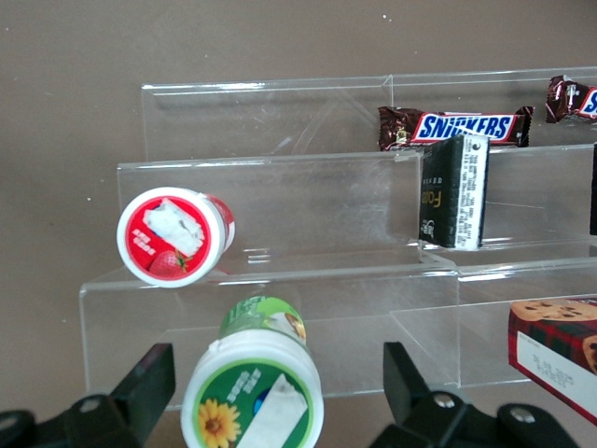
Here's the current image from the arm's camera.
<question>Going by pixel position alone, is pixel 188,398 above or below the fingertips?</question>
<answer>In the photo, pixel 188,398 is below the fingertips.</answer>
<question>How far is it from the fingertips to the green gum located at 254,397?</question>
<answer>About 1 in straight-line.</answer>
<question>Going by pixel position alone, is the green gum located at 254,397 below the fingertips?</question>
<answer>Yes.</answer>
